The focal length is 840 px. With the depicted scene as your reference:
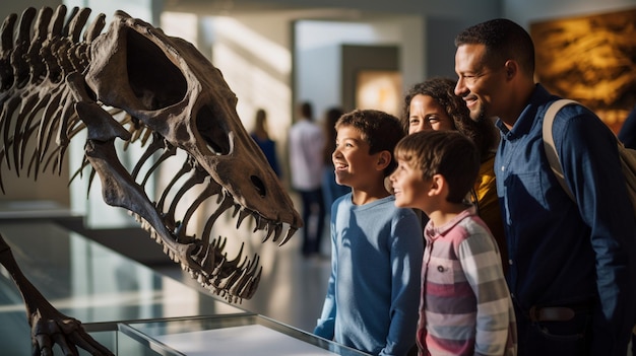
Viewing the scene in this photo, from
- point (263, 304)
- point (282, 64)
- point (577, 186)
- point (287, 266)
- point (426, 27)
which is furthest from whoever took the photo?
point (282, 64)

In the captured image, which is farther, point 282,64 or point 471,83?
point 282,64

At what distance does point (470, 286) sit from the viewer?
219 cm

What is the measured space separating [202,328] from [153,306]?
941mm

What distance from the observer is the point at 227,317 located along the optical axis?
128 inches

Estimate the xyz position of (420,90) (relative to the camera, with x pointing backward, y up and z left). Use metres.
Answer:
(-3.13, 0.33, -0.38)

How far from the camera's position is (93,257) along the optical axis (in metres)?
6.02

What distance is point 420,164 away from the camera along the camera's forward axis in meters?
2.27

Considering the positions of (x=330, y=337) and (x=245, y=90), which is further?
(x=245, y=90)

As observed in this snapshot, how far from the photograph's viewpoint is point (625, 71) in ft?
36.2

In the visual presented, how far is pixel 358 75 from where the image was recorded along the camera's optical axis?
63.8ft

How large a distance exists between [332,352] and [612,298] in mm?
860

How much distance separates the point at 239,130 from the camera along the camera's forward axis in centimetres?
284

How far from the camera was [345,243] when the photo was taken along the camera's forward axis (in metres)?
2.96

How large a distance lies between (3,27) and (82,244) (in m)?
2.79

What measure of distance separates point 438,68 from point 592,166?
413 inches

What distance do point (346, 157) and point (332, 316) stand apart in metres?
0.66

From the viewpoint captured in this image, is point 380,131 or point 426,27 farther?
point 426,27

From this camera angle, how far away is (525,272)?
2.58 metres

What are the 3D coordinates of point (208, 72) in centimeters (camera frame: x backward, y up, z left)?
(-308, 39, 40)

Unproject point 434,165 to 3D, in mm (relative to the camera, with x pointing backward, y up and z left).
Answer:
(-2242, 33, -312)

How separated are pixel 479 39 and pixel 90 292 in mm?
2831

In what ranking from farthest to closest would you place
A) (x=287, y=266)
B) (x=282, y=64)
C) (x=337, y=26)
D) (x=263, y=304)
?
(x=337, y=26)
(x=282, y=64)
(x=287, y=266)
(x=263, y=304)
